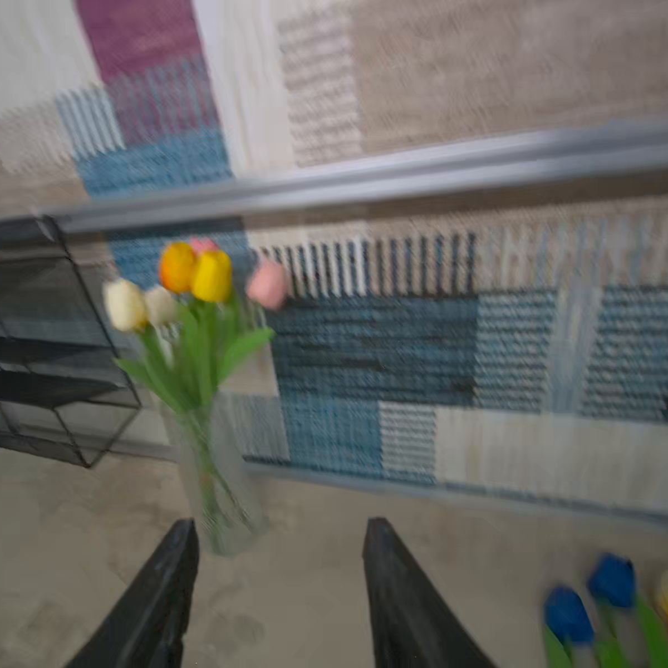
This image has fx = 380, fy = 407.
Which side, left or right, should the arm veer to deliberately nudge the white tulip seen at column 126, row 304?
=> left
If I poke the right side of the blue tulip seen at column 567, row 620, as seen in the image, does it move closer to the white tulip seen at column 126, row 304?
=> yes
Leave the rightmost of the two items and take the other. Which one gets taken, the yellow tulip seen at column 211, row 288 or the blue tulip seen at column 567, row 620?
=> the yellow tulip
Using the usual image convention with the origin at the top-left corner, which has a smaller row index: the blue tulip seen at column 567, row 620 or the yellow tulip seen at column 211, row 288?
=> the yellow tulip
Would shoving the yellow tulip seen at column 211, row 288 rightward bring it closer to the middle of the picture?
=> yes
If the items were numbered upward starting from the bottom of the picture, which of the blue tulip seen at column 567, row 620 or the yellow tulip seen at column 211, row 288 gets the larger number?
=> the yellow tulip
